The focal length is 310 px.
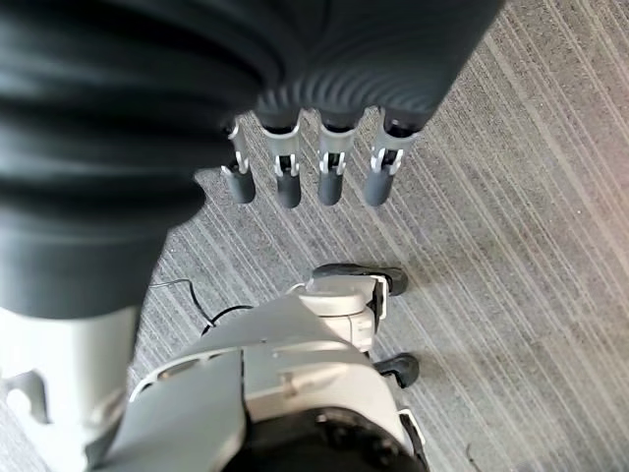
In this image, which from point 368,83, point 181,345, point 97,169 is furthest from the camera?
point 181,345

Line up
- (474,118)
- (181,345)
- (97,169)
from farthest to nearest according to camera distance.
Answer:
(181,345)
(474,118)
(97,169)

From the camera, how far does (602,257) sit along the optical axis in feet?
1.732

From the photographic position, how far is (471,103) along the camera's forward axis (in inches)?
19.96

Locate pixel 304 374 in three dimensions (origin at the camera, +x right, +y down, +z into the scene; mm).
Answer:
(1, 38, 95)

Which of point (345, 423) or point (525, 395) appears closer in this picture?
point (345, 423)

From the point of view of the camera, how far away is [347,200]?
0.551m

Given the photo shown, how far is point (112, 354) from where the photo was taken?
0.064 m

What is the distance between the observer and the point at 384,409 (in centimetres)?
10.4

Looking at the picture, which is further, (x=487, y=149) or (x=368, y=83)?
(x=487, y=149)

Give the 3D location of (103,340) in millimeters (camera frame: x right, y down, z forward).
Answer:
(-39, 18, 62)

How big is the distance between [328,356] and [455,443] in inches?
25.77

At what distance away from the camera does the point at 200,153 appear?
0.198ft

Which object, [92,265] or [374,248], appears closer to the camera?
[92,265]

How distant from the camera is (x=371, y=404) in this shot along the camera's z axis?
0.100 meters

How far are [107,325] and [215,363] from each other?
0.056m

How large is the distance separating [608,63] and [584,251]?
0.988ft

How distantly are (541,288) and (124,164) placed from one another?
0.673 m

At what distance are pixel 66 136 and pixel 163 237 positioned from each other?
2.3 centimetres

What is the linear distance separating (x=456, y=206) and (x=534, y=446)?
48.3 centimetres

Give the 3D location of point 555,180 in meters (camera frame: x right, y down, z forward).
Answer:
(0.423, -0.117, 0.514)

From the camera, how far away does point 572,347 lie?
0.555 m

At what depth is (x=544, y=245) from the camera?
53.3 centimetres
